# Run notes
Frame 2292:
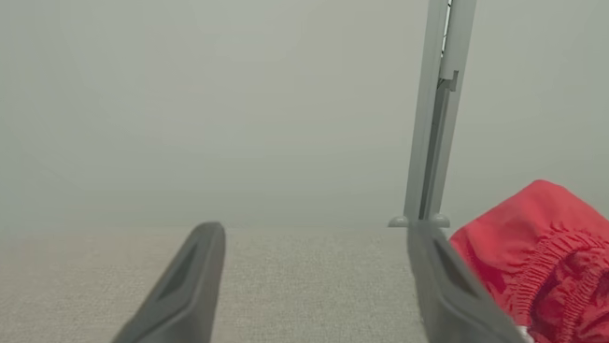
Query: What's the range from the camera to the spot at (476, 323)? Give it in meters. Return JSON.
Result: {"answer_m": 0.072}
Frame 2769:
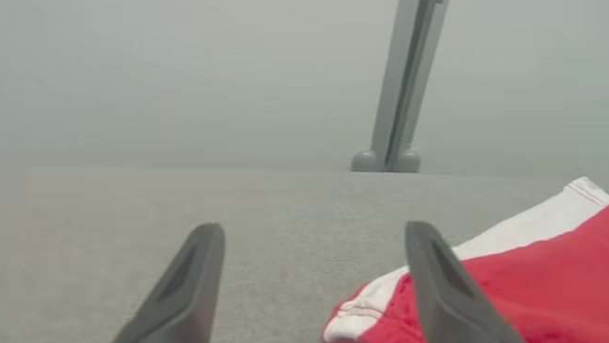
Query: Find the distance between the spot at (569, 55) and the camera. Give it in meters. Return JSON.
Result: {"answer_m": 0.691}
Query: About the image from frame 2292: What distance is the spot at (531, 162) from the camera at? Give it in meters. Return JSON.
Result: {"answer_m": 0.804}
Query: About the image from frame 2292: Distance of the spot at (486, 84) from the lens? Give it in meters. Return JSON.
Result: {"answer_m": 0.761}
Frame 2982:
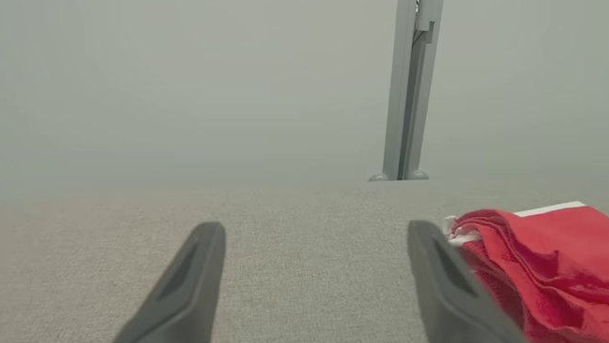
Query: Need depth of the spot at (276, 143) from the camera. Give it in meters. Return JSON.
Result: {"answer_m": 0.796}
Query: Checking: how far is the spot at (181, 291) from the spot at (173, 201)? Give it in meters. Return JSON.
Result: {"answer_m": 0.383}
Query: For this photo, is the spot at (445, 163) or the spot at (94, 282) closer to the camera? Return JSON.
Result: {"answer": "spot at (94, 282)"}
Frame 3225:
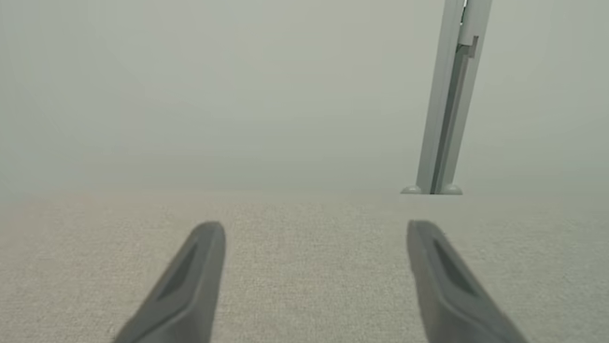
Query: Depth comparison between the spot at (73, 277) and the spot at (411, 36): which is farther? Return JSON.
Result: {"answer": "spot at (411, 36)"}
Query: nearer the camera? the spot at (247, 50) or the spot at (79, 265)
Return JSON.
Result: {"answer": "spot at (79, 265)"}
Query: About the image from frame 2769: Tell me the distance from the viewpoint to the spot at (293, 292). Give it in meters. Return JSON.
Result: {"answer_m": 0.254}
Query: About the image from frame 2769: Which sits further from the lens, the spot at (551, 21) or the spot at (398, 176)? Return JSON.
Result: {"answer": "spot at (551, 21)"}
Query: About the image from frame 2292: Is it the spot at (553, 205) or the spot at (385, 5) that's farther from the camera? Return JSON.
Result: {"answer": "spot at (385, 5)"}
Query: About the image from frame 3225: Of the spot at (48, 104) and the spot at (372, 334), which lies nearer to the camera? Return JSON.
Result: {"answer": "spot at (372, 334)"}
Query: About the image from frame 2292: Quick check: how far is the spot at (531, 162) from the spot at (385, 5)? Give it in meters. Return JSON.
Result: {"answer_m": 0.380}
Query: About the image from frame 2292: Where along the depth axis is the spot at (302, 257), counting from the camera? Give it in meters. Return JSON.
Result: {"answer_m": 0.427}
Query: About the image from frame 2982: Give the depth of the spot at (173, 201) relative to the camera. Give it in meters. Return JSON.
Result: {"answer_m": 0.448}
